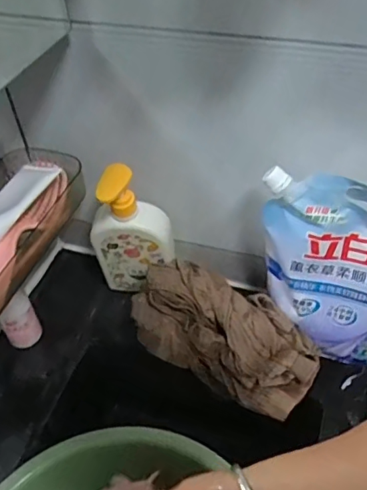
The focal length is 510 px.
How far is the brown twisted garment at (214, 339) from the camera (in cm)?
62.8
